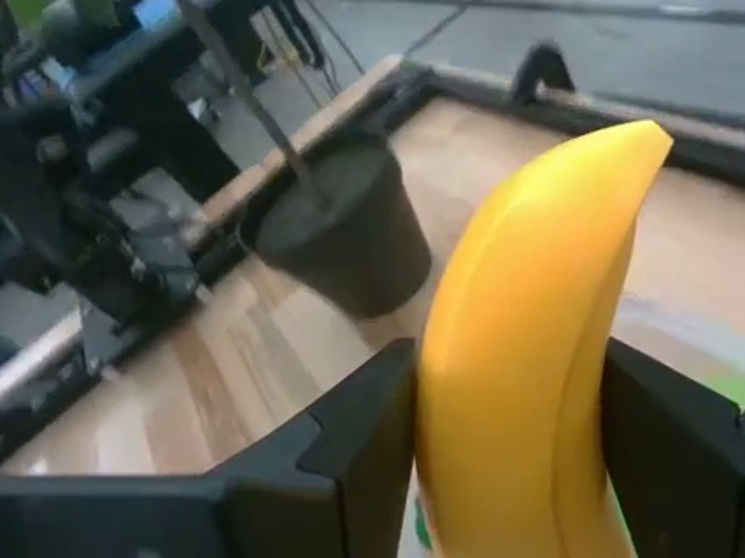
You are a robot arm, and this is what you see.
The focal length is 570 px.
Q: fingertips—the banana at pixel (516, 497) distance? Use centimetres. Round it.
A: 3cm
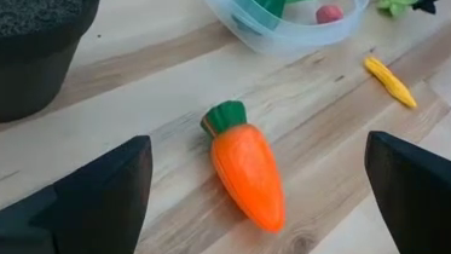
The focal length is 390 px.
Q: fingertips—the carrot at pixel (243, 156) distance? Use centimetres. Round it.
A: 15cm
